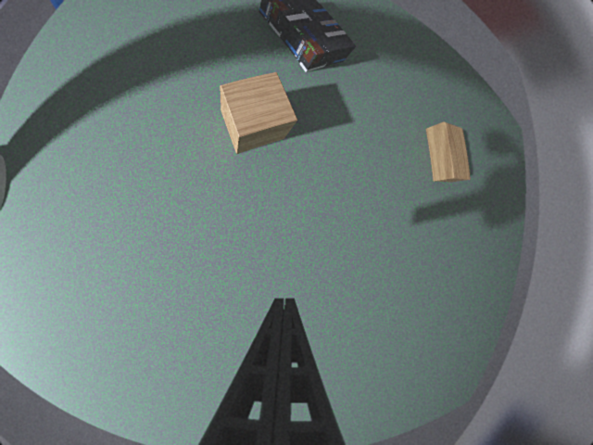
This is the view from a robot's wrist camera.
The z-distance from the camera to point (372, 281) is 0.244 meters.
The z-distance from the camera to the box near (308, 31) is 0.180 meters.
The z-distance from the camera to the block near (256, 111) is 0.156 meters.
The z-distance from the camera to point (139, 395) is 0.168 meters.
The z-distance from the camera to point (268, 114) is 0.159 meters.
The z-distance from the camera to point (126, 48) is 0.156 meters.
